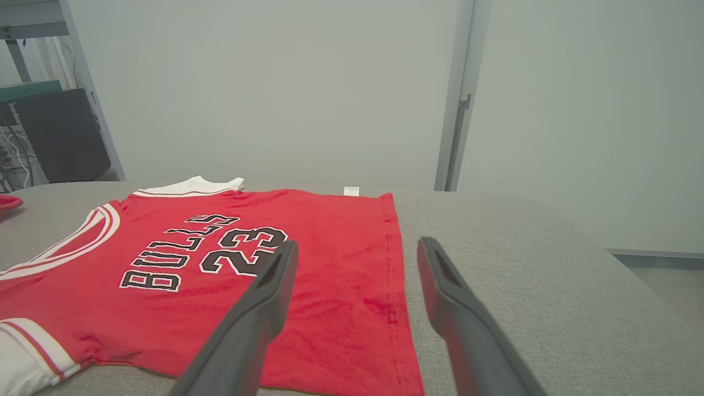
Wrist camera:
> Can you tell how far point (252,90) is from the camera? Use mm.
805 millimeters
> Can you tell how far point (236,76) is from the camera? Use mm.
795 millimeters
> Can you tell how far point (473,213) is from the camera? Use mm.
457 millimeters
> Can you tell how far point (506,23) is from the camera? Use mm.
693 millimeters
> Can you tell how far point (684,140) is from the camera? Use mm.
750 millimeters
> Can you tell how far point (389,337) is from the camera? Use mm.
240 millimeters
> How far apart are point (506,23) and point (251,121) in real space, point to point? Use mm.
670 millimeters
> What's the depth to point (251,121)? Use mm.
839 millimeters
